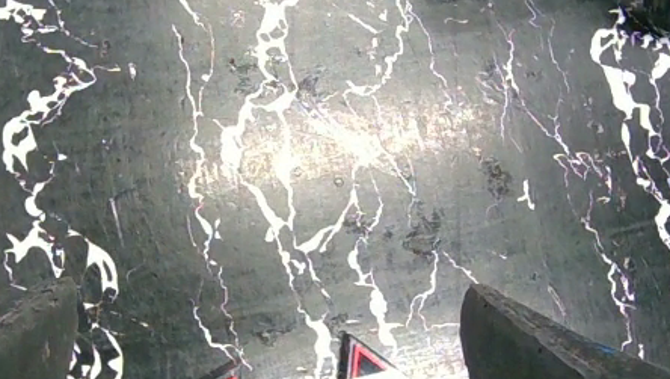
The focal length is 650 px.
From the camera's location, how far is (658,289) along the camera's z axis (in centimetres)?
37.1

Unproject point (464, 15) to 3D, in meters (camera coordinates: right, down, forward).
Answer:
(0.070, -0.095, 0.369)

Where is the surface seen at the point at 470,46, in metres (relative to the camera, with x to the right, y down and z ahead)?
(0.073, -0.078, 0.367)

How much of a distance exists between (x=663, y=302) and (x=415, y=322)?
14.1 cm

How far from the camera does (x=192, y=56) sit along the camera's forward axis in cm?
33.6

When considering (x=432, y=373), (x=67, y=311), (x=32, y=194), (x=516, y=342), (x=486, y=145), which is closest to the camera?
(x=516, y=342)

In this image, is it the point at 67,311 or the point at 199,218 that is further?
the point at 199,218

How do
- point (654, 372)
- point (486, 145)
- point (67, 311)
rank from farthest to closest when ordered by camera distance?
point (486, 145), point (67, 311), point (654, 372)

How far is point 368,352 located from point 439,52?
165mm

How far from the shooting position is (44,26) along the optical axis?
323 millimetres

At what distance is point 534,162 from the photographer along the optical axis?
0.366 m

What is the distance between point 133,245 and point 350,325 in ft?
0.385

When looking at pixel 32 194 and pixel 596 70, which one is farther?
pixel 596 70

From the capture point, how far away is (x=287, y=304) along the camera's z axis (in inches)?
12.98

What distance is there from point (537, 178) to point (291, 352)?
6.40 inches

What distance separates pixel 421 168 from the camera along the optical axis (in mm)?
353

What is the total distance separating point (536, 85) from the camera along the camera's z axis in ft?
1.220

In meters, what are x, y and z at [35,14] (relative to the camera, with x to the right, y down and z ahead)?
(-0.153, -0.089, 0.323)

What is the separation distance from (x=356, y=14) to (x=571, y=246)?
0.171 m

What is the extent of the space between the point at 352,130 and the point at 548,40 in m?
0.124

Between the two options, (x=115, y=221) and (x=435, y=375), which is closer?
(x=115, y=221)

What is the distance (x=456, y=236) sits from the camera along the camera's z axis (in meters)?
0.352

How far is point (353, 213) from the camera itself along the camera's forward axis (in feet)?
1.123
